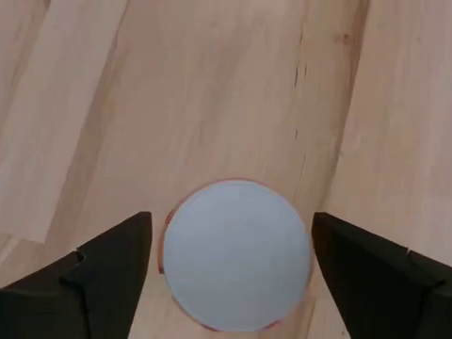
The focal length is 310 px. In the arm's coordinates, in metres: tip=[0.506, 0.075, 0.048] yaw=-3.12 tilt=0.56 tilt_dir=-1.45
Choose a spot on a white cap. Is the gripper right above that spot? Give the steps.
White cap: at (235, 253)
Spot straight below the gripper: (237, 223)
Offset right in the image ≈ -0.001 m
Offset up in the image ≈ -0.010 m
Image right, in the arm's axes = (cos(yaw), sin(yaw)) = (cos(-3.12), sin(-3.12)) = (-1.000, -0.022)
Image up, in the arm's axes = (-sin(yaw), cos(yaw)) = (0.022, -1.000)
Move = offset right × image right + offset up × image up = -0.001 × (-1.000, -0.022) + (-0.010) × (0.022, -1.000) = (0.001, 0.010) m
Target = tip + move = (0.506, 0.075) + (0.001, 0.010) = (0.507, 0.085) m
Distance to move = √(0.001² + 0.010²) = 0.010 m
Lined up (within 0.02 m)? 0.010 < 0.02, so yes
